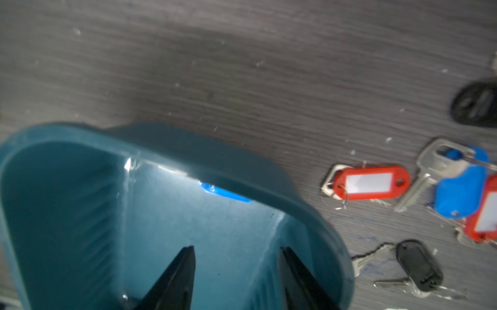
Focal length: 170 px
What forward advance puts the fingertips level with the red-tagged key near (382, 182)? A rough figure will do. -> 36 millimeters
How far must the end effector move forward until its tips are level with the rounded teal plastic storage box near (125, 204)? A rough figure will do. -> 52 millimeters
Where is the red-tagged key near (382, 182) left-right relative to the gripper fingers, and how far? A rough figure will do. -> 94 millimeters right
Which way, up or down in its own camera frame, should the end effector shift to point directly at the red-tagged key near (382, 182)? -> up
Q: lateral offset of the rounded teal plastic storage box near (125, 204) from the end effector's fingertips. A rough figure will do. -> 100 millimeters left
